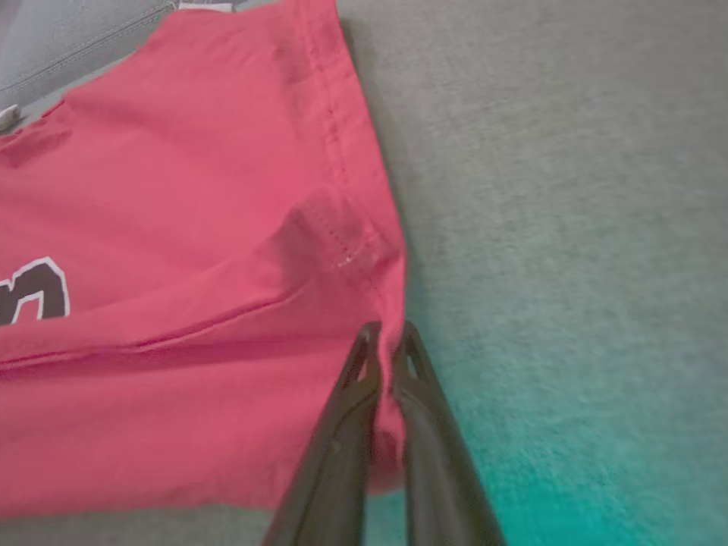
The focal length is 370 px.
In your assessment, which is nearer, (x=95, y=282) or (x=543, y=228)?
(x=543, y=228)

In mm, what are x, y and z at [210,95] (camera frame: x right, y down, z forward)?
(-69, -79, 177)

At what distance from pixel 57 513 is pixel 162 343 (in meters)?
0.07

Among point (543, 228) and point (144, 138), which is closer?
point (543, 228)

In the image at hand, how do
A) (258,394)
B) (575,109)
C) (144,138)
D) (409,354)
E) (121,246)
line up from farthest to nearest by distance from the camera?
1. (144,138)
2. (121,246)
3. (575,109)
4. (258,394)
5. (409,354)

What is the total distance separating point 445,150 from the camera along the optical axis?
0.462 feet

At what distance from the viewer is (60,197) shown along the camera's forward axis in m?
0.18

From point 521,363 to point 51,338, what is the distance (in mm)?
162

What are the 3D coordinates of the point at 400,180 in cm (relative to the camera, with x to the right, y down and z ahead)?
(1.4, -3.4, 14.0)

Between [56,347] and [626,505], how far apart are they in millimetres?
186

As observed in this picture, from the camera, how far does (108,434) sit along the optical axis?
4.83 inches

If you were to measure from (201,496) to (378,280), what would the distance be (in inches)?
3.32

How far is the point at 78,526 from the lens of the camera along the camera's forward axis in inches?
4.74

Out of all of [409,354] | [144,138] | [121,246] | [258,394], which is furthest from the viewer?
[144,138]

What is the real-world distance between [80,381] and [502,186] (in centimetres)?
16.3

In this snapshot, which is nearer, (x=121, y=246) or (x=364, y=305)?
(x=364, y=305)

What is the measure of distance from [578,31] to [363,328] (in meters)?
0.15

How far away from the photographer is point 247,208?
146 mm

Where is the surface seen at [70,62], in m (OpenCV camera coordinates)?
(-0.330, -0.237, 0.441)

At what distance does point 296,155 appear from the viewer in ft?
0.48

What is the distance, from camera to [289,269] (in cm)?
11.3

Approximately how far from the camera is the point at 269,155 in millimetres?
151

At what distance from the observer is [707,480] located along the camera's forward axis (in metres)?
0.08
